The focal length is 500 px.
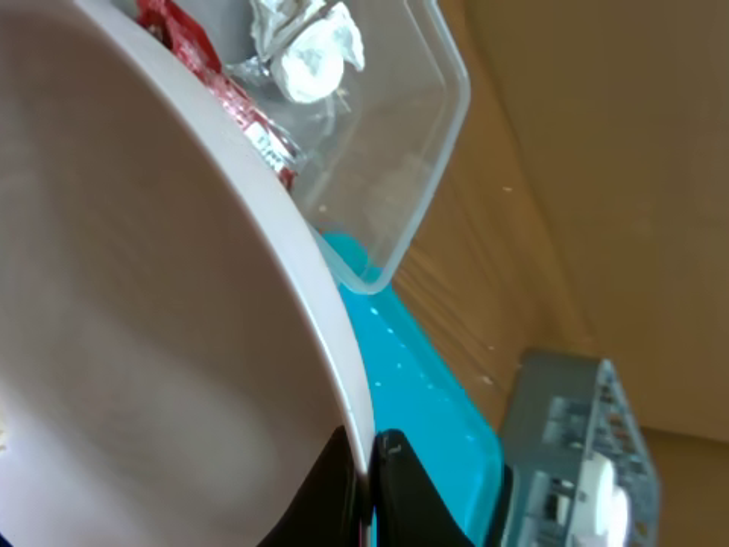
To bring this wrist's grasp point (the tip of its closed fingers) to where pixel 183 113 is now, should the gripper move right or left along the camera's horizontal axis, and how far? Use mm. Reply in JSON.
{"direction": "left", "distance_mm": 25}

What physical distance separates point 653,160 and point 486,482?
1.428ft

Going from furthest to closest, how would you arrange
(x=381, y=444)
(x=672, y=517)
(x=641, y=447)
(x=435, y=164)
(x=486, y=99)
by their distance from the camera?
(x=672, y=517) → (x=641, y=447) → (x=486, y=99) → (x=435, y=164) → (x=381, y=444)

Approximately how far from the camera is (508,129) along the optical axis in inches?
25.14

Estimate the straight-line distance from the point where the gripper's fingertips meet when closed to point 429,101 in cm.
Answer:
29.1

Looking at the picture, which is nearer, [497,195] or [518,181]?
[497,195]

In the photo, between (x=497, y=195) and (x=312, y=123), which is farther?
(x=497, y=195)

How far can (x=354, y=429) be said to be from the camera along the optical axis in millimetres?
73

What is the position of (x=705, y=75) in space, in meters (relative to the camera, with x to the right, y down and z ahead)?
(0.347, -0.202, 0.495)

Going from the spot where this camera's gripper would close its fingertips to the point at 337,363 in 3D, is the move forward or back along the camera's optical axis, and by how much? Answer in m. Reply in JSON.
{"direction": "back", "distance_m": 0.023}

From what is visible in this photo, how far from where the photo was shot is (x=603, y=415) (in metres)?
0.740

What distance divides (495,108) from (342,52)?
344 millimetres

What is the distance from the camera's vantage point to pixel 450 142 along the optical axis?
318mm

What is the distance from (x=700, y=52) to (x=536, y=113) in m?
0.176

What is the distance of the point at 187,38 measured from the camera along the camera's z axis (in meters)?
0.248

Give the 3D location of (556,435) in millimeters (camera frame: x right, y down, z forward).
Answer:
(232, 195, 591)

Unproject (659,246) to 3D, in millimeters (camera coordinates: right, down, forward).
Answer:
(417, -37, 688)

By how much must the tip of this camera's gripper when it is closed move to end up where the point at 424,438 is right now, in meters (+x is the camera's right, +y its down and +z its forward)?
(0.059, 0.127, 0.385)

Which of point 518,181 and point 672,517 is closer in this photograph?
point 518,181

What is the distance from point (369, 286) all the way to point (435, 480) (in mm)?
321

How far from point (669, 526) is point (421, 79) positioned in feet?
3.606

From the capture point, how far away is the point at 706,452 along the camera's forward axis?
3.389ft

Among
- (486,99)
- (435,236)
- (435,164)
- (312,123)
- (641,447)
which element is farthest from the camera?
(641,447)

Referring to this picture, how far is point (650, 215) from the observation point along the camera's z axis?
0.654 meters

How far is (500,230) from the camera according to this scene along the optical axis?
62.3 centimetres

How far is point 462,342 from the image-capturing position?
54.4 cm

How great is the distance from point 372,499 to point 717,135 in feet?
2.068
